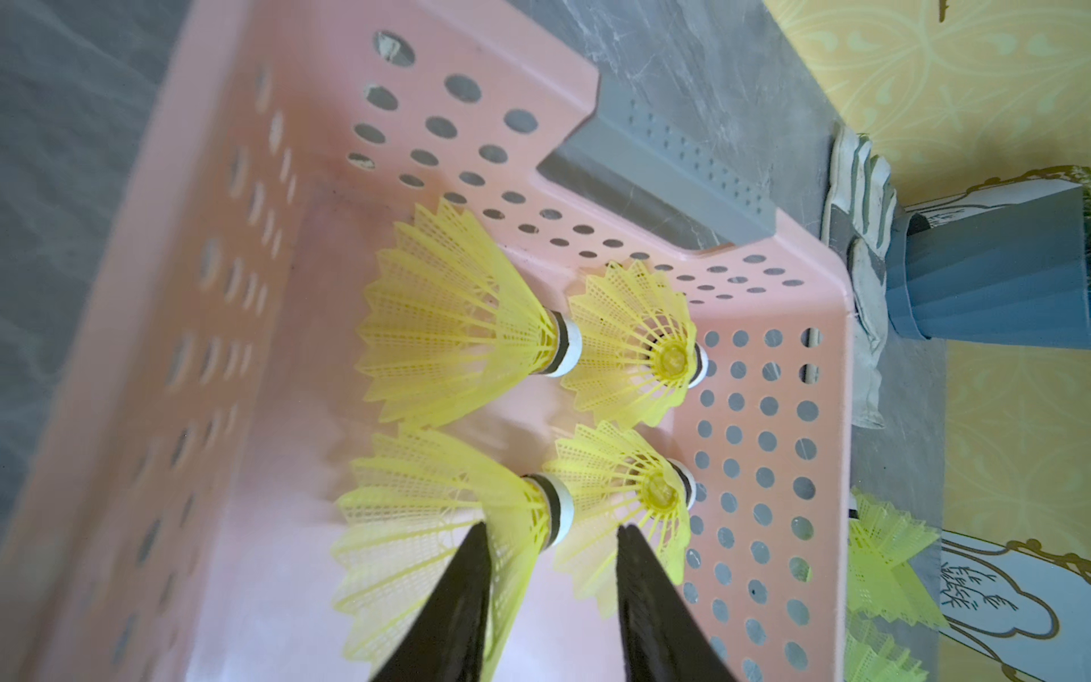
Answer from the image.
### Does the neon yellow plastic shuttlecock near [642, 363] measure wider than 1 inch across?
Yes

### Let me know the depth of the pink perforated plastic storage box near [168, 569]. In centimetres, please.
Roughly 7.7 centimetres from the viewpoint.

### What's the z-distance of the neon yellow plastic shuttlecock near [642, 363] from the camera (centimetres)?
17.2 centimetres.

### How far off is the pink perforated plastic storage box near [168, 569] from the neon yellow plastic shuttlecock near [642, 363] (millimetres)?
About 156 millimetres, straight-line.

